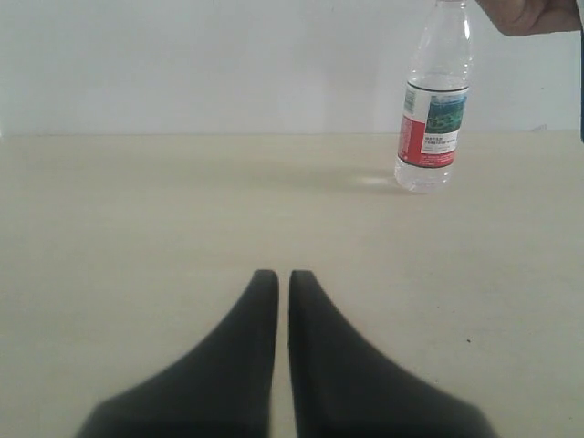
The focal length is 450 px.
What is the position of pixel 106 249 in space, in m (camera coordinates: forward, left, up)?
(0.447, 0.182, -0.050)

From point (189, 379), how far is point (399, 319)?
12.73 inches

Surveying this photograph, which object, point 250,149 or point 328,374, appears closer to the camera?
point 328,374

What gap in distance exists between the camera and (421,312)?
0.369 metres

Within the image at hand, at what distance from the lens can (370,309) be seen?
37.3cm

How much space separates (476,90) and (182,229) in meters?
0.449

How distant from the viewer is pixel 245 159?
615 millimetres

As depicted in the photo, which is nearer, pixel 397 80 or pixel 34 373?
pixel 34 373

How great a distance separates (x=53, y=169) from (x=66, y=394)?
1.215 feet

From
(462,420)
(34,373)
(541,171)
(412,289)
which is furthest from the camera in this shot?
(541,171)

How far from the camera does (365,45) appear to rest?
602 millimetres

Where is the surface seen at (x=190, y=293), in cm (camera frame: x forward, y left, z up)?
(39.1, 8.7, -8.2)

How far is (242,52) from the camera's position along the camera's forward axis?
0.609 meters

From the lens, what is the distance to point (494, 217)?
48.5 cm

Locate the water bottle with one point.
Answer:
(435, 109)

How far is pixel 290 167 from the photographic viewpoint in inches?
23.32

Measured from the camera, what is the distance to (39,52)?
24.14 inches

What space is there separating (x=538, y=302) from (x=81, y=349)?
36.7cm
